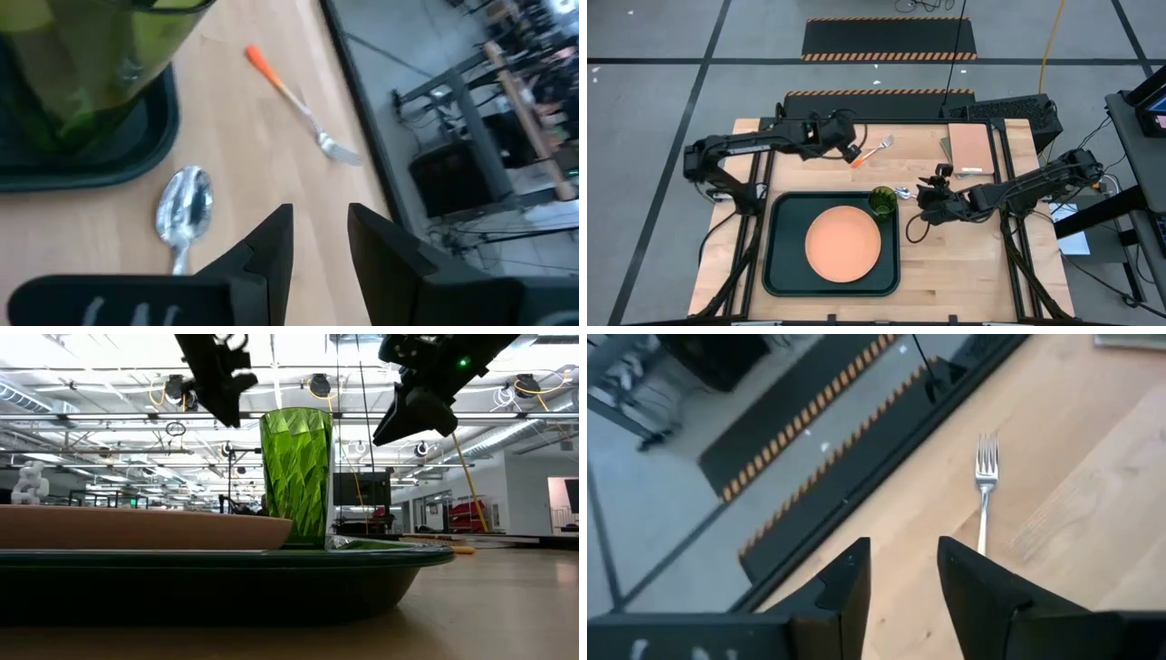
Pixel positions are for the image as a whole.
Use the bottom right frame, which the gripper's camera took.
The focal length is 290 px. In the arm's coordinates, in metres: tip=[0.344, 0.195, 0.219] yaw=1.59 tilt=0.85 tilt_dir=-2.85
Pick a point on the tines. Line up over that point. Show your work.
Tines: at (986, 461)
Going straight down, the gripper lands at: (953, 610)
Offset right in the picture ~ 0.057 m
Offset up in the picture ~ 0.164 m
Picture right, in the arm's axes = (cos(yaw), sin(yaw)) = (cos(1.59), sin(1.59)) = (-0.019, 1.000)
Picture up, in the arm's axes = (-sin(yaw), cos(yaw)) = (-1.000, -0.019)
Move = offset right * picture right + offset up * picture up = 0.057 * (-0.019, 1.000) + 0.164 * (-1.000, -0.019) = (-0.165, 0.054) m
Goal = tip + move = (0.344, 0.195) + (-0.165, 0.054) = (0.179, 0.249) m
Distance to move = sqrt((-0.165)**2 + 0.054**2) = 0.174 m
Lined up already (within 0.02 m)? 0.174 >= 0.02, so no
